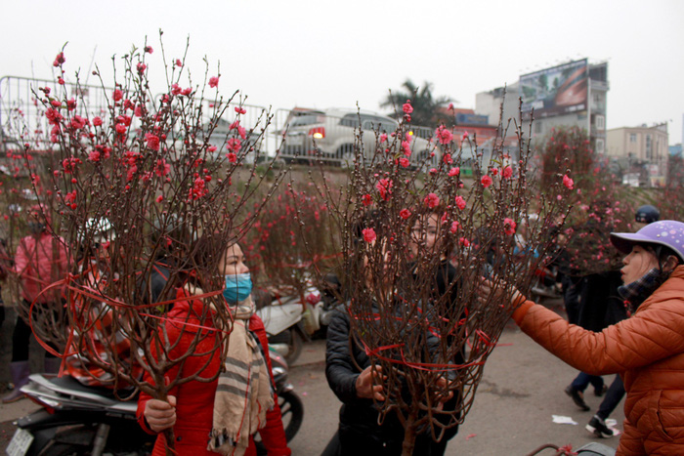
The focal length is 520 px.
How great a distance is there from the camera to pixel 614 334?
2092mm

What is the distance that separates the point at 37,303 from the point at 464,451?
409 cm

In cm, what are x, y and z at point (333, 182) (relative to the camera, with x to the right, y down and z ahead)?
(-17, -92, 1041)

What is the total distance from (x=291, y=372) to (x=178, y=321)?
4.82 m

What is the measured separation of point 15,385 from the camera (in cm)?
555

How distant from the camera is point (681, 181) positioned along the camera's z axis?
461 inches

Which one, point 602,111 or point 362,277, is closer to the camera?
point 362,277

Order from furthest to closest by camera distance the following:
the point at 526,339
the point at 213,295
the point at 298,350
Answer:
the point at 526,339, the point at 298,350, the point at 213,295

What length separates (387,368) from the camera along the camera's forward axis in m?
2.19

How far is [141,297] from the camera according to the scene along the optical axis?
2078mm

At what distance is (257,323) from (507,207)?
1637mm

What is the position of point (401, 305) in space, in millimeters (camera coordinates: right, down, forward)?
(247, 323, 2164)

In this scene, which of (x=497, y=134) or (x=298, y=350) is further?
(x=298, y=350)

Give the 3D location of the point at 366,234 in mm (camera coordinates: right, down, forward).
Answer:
(98, 27, 2043)

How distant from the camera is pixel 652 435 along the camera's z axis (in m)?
2.09

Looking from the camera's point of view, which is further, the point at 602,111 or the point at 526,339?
the point at 602,111

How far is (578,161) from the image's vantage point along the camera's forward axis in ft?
42.2

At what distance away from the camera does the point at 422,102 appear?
4059 centimetres

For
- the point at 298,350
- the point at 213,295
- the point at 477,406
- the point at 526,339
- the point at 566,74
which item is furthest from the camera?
the point at 566,74

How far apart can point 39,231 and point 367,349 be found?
3722 millimetres

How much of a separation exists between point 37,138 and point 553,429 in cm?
586

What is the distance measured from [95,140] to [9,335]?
3.88 metres

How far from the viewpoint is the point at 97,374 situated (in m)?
3.63
